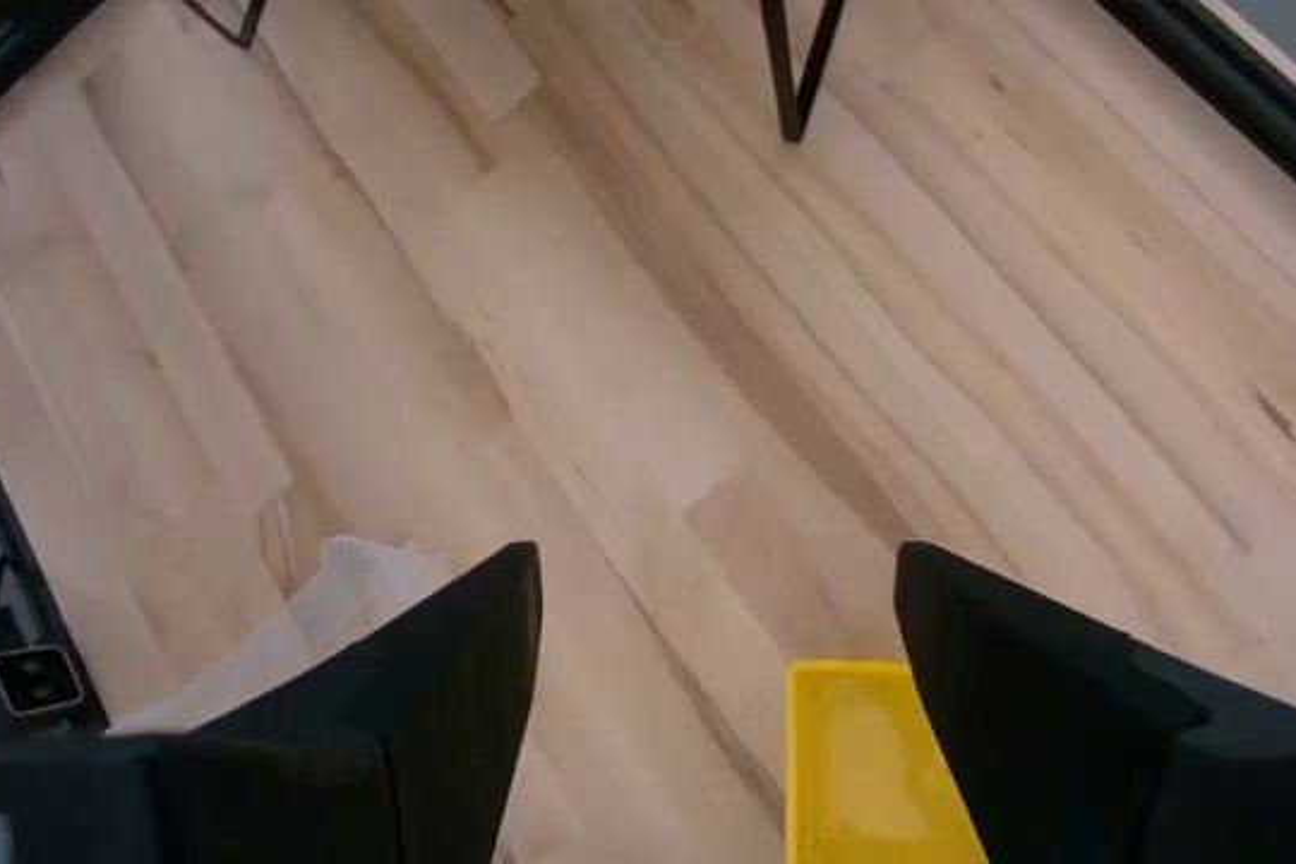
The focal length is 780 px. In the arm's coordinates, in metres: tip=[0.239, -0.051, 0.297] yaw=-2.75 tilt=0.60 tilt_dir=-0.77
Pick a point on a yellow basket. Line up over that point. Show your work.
Yellow basket: at (872, 800)
Going straight down, the gripper lands at: (830, 578)
Gap right in the picture ≈ 0.015 m
Gap up in the picture ≈ -0.107 m
Picture right, in the arm's axes = (cos(yaw), sin(yaw)) = (cos(-2.75), sin(-2.75)) = (-0.924, -0.382)
Picture up, in the arm's axes = (-sin(yaw), cos(yaw)) = (0.382, -0.924)
Move = gap right * picture right + gap up * picture up = 0.015 * (-0.924, -0.382) + (-0.107) * (0.382, -0.924) = (-0.055, 0.093) m
Target = tip + move = (0.239, -0.051) + (-0.055, 0.093) = (0.184, 0.042) m
Distance to move = sqrt((-0.055)^2 + 0.093^2) = 0.108 m
Lined up before the move (within 0.02 m)? 0.108 >= 0.02, so no
